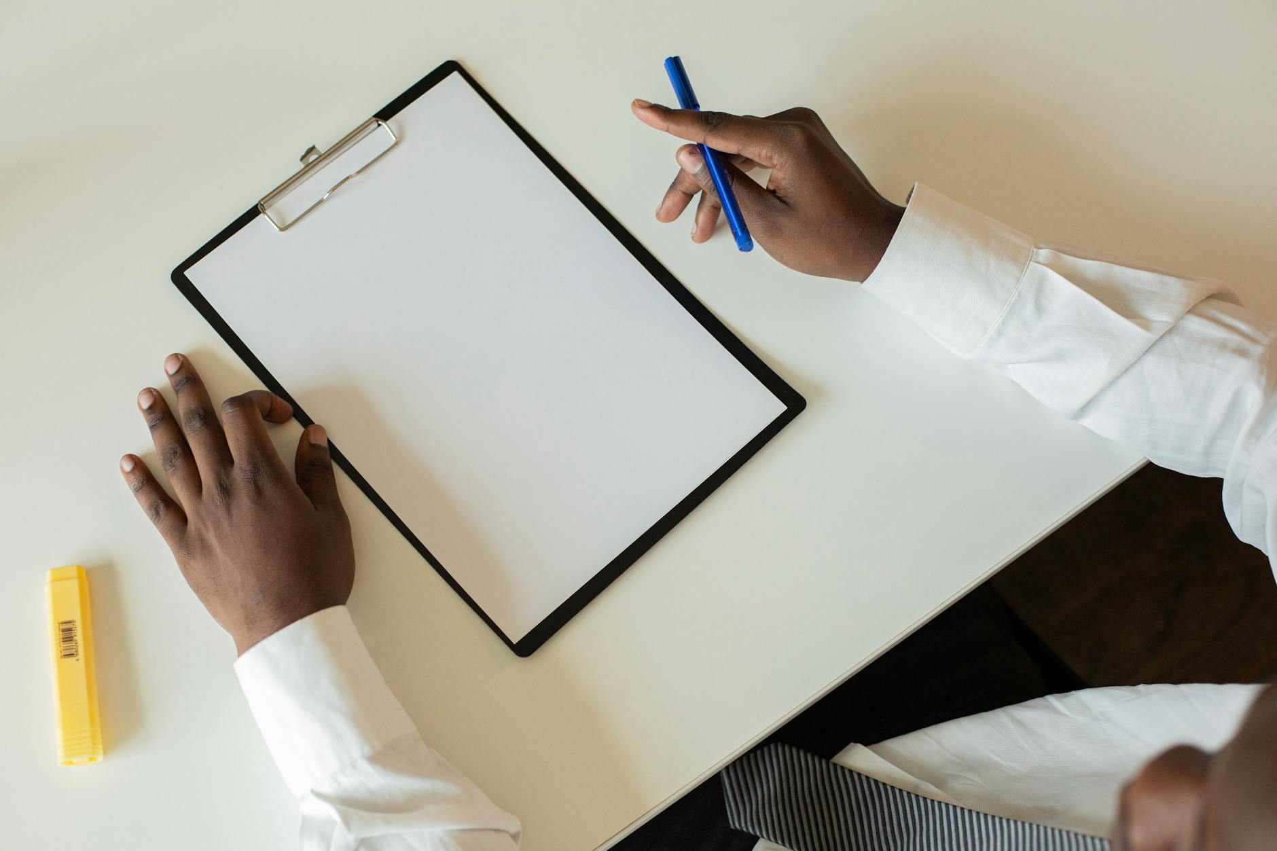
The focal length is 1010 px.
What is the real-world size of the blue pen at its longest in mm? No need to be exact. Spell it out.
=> One hundred twenty-seven millimetres
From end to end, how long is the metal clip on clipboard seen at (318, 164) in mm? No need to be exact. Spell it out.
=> One hundred millimetres
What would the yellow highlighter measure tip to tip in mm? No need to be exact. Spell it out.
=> One hundred ten millimetres
